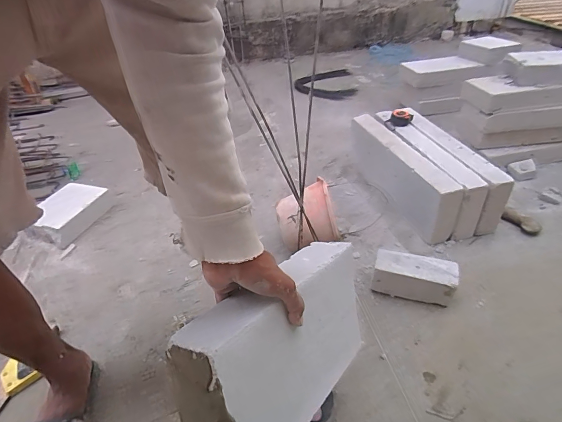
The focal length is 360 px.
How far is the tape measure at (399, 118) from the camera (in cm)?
136.4
